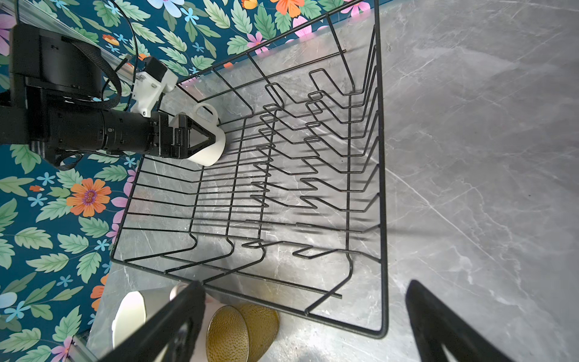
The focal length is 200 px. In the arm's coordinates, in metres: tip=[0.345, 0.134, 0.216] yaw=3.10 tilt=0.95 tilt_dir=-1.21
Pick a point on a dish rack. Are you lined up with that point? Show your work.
Dish rack: pixel (270, 223)
Spot straight below the gripper: (376, 274)
Gap right in the image ≈ -0.162 m
Gap up in the image ≈ 0.071 m
Image right, in the arm's axes = (cos(yaw), sin(yaw)) = (cos(3.10), sin(3.10)) = (-0.999, 0.042)
Image up, in the arm's axes = (-sin(yaw), cos(yaw)) = (-0.042, -0.999)
Move = gap right · image right + gap up · image up = -0.162 · (-0.999, 0.042) + 0.071 · (-0.042, -0.999) = (0.159, -0.078) m
New position = tip + move = (0.345, 0.134) + (0.159, -0.078) = (0.504, 0.056) m
Length of the move = √(0.159² + (-0.078)²) = 0.177 m
Lined up (within 0.02 m)? 0.177 ≥ 0.02, so no
